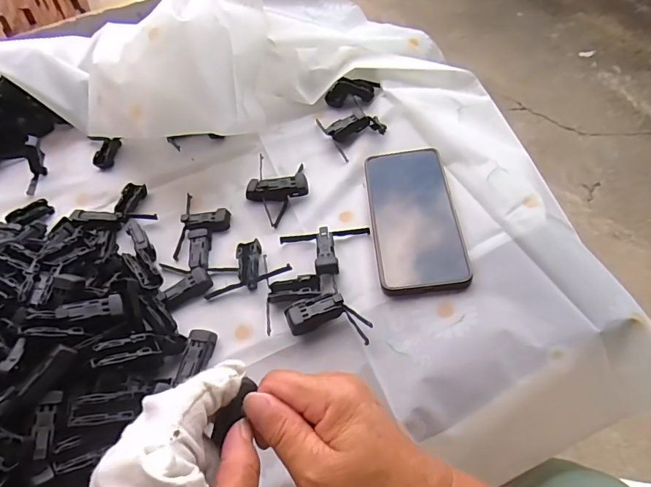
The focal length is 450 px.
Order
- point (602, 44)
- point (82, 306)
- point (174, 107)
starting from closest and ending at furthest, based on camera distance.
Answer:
point (82, 306) → point (174, 107) → point (602, 44)

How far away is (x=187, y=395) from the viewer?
22.4 cm

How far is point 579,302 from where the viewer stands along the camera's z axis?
350 millimetres

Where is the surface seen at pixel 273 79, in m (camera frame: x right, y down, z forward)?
(-0.063, -0.197, 0.542)

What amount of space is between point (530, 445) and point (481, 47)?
1543 mm

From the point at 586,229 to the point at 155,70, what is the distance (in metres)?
0.993

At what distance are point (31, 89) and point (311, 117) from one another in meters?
0.352

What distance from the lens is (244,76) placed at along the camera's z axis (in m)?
0.498

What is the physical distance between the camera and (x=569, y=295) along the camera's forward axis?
356 millimetres

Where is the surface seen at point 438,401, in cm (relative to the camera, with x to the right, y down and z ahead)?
(8.3, 11.6, 33.2)

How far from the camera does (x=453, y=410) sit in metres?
0.329

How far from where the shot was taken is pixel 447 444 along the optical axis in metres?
0.317

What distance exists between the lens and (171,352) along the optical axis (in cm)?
36.9

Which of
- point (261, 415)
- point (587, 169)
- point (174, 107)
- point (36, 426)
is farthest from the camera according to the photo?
point (587, 169)

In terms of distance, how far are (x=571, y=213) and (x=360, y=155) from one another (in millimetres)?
816

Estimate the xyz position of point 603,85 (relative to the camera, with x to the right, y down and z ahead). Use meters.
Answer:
(0.832, -0.474, 1.356)

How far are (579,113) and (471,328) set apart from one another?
1138mm

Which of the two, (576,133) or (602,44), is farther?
(602,44)

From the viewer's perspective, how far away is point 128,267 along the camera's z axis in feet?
1.355

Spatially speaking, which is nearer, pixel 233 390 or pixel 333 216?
pixel 233 390

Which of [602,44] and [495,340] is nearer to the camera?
[495,340]

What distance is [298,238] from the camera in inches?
17.07

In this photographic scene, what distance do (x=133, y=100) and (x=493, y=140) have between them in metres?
0.375
